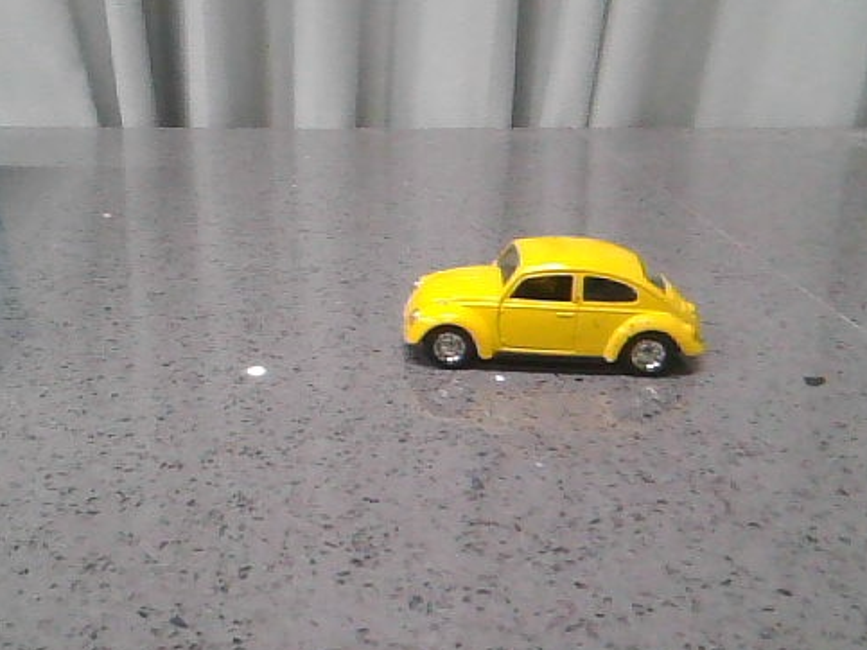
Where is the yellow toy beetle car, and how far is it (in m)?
(595, 298), 0.303 m
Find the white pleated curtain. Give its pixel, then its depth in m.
(92, 27), 0.791 m
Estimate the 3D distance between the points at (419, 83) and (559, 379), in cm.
51.5
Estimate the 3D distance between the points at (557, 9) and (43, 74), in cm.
42.9
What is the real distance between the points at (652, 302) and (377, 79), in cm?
56.8
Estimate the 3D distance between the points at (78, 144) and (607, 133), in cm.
45.2
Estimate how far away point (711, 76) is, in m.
0.799
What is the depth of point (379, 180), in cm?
85.3
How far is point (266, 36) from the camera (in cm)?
82.1
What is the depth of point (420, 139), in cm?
77.1
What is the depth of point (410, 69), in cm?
76.7
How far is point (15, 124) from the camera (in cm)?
75.2
